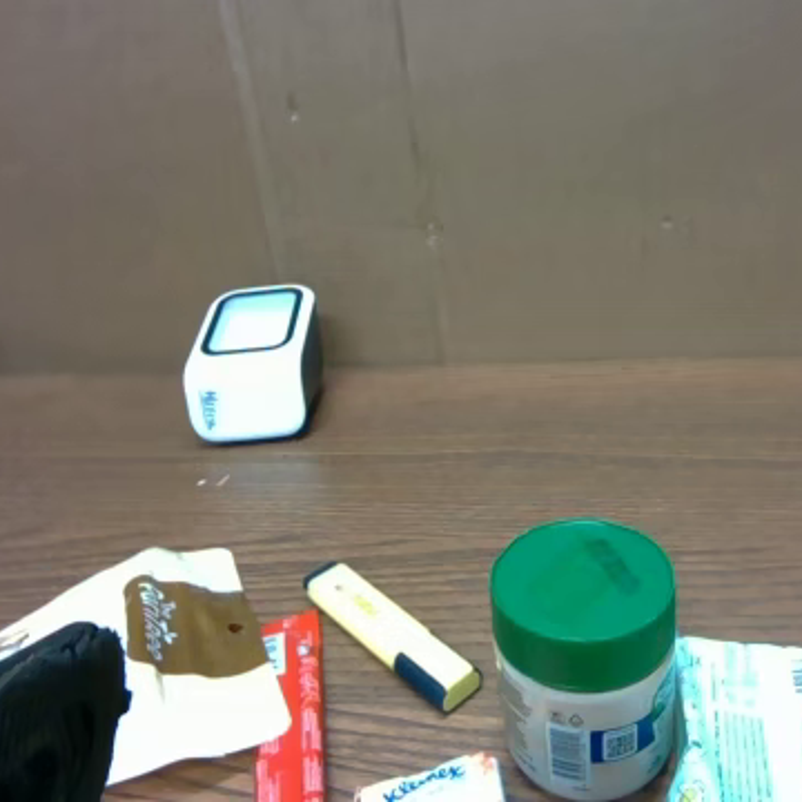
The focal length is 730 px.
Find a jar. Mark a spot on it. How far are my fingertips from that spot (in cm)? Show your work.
Where the fingertips would meet: pixel (470, 663), depth: about 9.5 cm
Jar: pixel (580, 580), depth: about 25.1 cm
Forward = object depth - fingertip depth = 25.1 - 9.5 = 15.6 cm
Right of the fingertips: about 3.8 cm
Down from the fingertips: about 2.9 cm
Straight-line distance = sqrt(forward^2 + right^2 + down^2) = sqrt(15.6^2 + 3.8^2 + 2.9^2) = 16.3 cm
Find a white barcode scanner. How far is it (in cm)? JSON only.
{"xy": [252, 364], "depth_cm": 53.3}
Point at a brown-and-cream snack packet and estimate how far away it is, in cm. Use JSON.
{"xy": [170, 600], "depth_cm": 35.3}
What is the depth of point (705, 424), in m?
0.507
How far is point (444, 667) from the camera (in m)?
0.311
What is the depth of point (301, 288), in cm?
60.4
